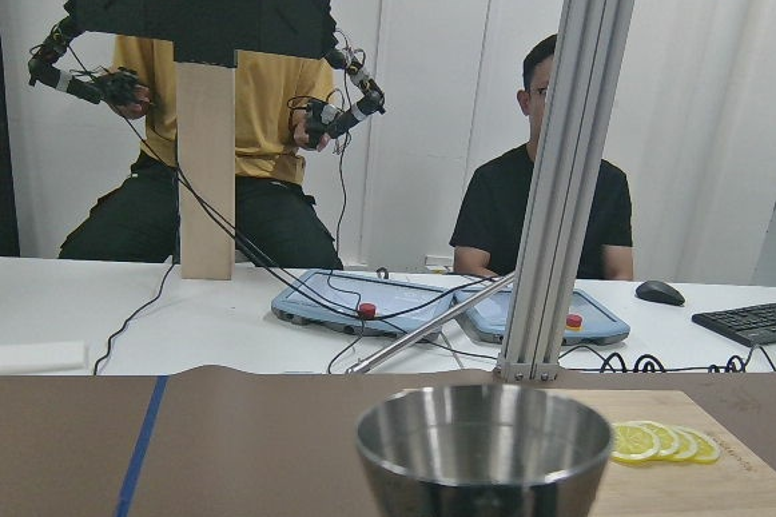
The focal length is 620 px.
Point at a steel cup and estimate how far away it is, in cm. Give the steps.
Pixel: (482, 509)
Edges: (377, 504), (592, 504)
Span in the image = 592 − 377 = 215 px
Actual span ≈ 6.7 cm
Distance = focal length × actual span ÷ span in the image = 620 × 6.7 ÷ 215 = 19.3 cm
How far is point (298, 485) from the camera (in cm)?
50.0
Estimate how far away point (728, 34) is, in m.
2.399
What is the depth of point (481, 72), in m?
2.485
